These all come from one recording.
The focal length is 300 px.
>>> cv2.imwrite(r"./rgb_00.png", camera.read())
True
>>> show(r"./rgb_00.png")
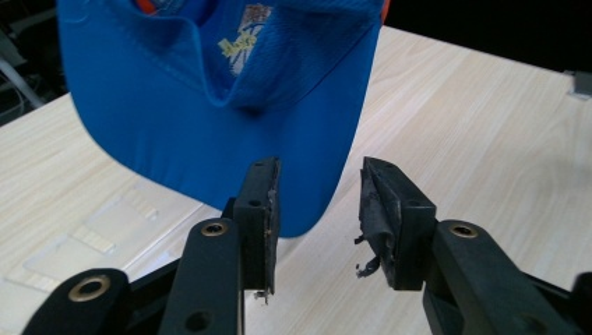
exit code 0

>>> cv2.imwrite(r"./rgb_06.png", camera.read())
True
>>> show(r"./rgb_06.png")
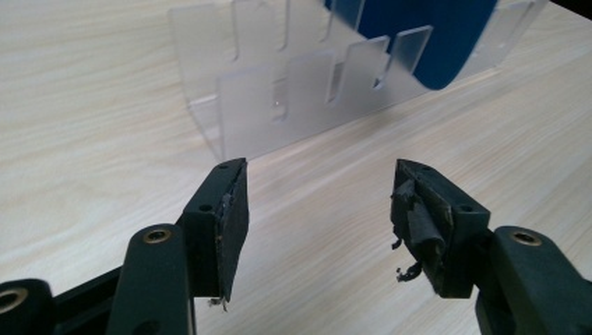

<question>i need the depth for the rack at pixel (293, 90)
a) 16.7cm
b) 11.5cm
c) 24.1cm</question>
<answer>a) 16.7cm</answer>
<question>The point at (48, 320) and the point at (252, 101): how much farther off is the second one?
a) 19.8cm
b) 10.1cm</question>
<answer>b) 10.1cm</answer>
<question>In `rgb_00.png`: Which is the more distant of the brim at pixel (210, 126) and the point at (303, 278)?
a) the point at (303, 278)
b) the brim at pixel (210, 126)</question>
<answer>a) the point at (303, 278)</answer>
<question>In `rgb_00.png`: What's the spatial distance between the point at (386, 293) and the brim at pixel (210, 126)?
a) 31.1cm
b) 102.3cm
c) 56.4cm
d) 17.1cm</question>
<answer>d) 17.1cm</answer>
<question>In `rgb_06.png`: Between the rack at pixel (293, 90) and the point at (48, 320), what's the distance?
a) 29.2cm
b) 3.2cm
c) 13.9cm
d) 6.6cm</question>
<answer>c) 13.9cm</answer>
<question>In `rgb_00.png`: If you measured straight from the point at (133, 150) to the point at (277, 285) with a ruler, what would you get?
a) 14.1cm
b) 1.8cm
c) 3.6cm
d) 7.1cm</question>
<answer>a) 14.1cm</answer>
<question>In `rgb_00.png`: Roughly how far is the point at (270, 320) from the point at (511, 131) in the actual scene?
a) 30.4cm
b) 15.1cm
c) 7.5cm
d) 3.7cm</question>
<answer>a) 30.4cm</answer>
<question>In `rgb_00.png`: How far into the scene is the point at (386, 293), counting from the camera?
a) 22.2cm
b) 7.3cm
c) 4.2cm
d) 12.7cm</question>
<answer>a) 22.2cm</answer>
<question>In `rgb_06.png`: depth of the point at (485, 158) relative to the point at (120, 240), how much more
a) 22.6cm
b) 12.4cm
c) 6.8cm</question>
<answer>c) 6.8cm</answer>
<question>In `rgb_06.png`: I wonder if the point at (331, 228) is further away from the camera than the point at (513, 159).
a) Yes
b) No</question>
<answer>b) No</answer>
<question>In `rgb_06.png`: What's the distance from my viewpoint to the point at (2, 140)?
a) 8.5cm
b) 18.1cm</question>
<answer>b) 18.1cm</answer>
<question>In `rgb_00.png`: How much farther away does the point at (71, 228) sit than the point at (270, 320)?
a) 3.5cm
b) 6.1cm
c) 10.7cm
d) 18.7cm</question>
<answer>b) 6.1cm</answer>
